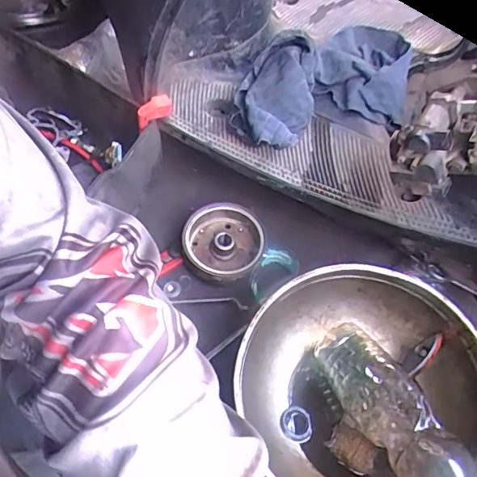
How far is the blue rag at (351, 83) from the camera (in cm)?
60.4
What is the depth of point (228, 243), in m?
0.602
